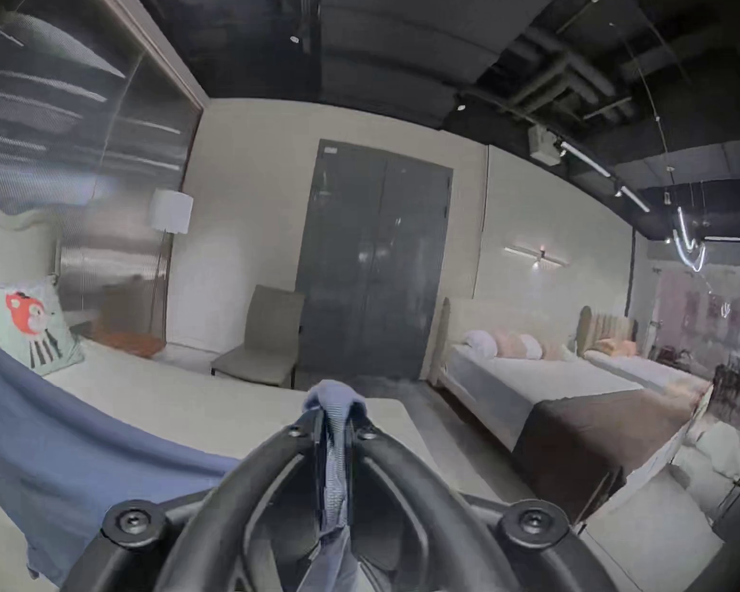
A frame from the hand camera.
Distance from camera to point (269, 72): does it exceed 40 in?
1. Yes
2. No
1. Yes
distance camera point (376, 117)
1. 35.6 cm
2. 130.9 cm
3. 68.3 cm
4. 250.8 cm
4. 250.8 cm
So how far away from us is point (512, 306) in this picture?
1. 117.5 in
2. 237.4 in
1. 117.5 in
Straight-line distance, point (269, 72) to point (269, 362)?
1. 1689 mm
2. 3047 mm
2. 3047 mm
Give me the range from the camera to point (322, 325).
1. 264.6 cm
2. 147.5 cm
1. 264.6 cm
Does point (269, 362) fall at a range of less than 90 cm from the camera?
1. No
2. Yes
1. No
